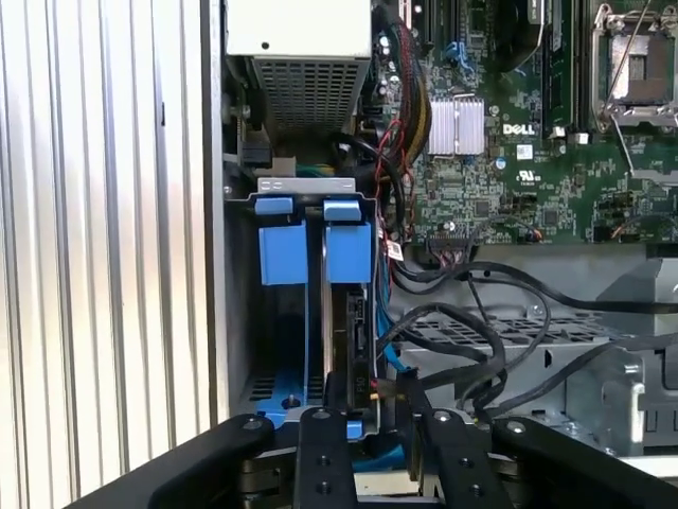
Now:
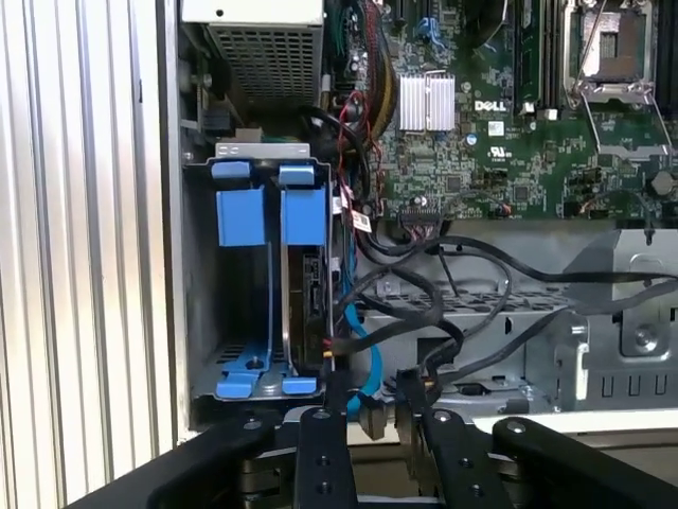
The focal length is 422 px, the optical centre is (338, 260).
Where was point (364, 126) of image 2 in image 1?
[398, 153]
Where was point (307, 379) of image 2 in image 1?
[353, 422]
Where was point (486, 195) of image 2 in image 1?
[515, 220]
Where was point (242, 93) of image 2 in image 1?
[273, 120]
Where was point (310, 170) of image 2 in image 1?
[356, 205]
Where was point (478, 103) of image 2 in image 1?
[506, 126]
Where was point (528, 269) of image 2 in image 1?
[559, 296]
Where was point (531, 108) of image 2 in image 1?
[561, 132]
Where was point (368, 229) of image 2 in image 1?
[399, 257]
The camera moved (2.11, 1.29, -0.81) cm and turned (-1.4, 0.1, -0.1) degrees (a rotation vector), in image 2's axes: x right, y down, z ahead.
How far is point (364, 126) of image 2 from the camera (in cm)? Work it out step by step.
Match in image 1: (398, 153)
Lens distortion: small
Without the rotation = (398, 153) rotated by (1.4, -0.1, 0.1) degrees = (398, 142)
Shift in x = 398 − 364 = 34 px
Pixels from centre = 398 − 338 = 60 px
Depth = (focal length × move right − pixels from centre × move ahead) / shift = (422 × 2.11 − 60 × (-0.81)) / 34 = (890.42 − (-48.6)) / 34 = 939.02 / 34 = 27.6 cm
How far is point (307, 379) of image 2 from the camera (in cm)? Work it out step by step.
Match in image 1: (353, 422)
Lens distortion: small
Without the rotation = (353, 422) rotated by (1.4, -0.1, 0.1) degrees = (352, 410)
Shift in x = 352 − 307 = 45 px
Pixels from centre = 352 − 338 = 14 px
Depth = (focal length × move right − pixels from centre × move ahead) / shift = (422 × 2.11 − 14 × (-0.81)) / 45 = (890.42 − (-11.34)) / 45 = 901.76 / 45 = 20.0 cm
